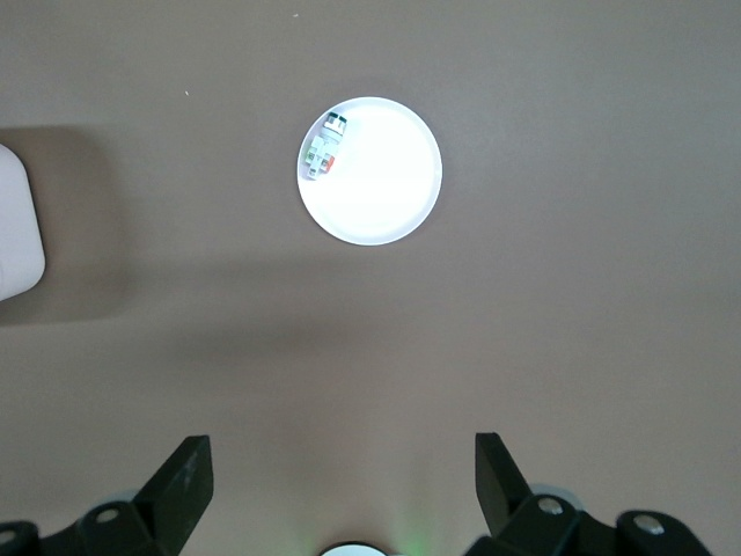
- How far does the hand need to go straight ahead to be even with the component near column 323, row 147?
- 40.4 cm
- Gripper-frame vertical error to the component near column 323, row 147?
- up: 17.5 cm
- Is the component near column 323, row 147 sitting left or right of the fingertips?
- left
